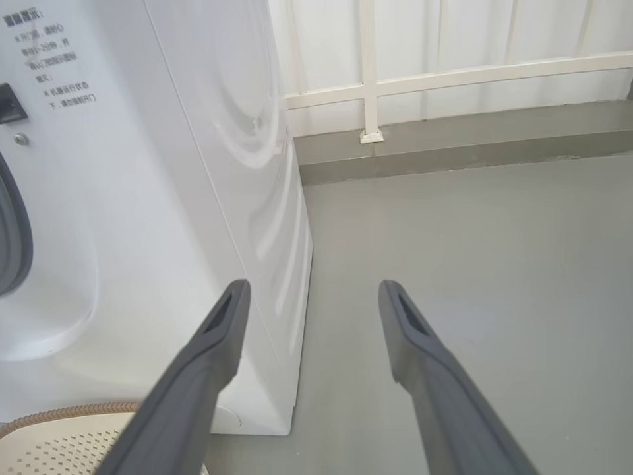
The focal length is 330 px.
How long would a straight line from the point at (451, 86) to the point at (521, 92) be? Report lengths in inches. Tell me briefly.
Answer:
9.9 inches or so.
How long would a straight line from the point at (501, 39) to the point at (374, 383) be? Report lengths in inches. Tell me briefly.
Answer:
35.8 inches or so.
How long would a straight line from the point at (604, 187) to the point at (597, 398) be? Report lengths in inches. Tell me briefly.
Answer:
21.9 inches or so.
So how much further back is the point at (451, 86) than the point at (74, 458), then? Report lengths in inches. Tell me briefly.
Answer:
Roughly 19.3 inches.
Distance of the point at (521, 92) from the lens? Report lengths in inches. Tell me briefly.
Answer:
It's 37.6 inches away.
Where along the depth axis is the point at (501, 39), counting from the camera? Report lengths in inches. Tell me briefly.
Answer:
33.0 inches.
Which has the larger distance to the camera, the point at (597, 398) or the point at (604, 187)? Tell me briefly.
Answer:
The point at (604, 187) is farther.
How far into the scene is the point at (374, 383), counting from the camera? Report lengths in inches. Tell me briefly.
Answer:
Around 18.6 inches.
